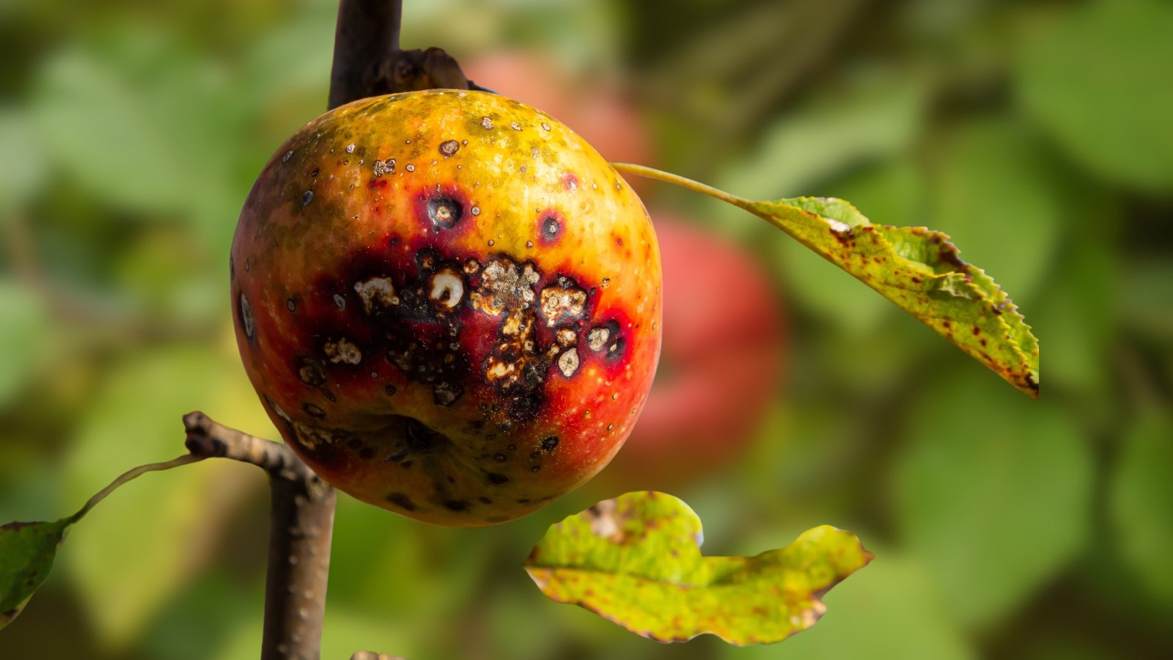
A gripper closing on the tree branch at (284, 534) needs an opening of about 12 mm.
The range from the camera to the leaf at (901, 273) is 271 mm.
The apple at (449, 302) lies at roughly 259 mm from the camera.
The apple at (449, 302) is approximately 70 mm in width.
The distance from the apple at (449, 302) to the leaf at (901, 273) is 72 mm.
